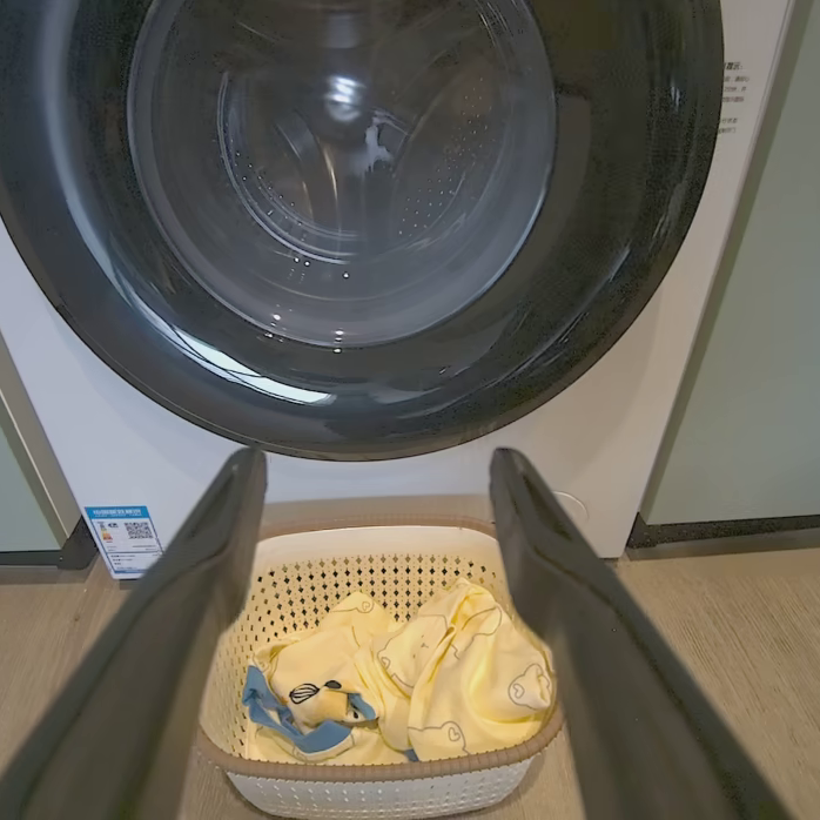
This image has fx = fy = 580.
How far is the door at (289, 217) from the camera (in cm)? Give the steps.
Real span ≈ 46.2 cm
Endpoints: (1, 217), (693, 217)
Span in pixels = 693 − 1 = 692 px
Depth = focal length × real span / span in pixels = 580 × 46.2 / 692 = 38.7 cm
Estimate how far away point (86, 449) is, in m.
0.554
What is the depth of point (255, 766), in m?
0.377
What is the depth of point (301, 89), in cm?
40.3
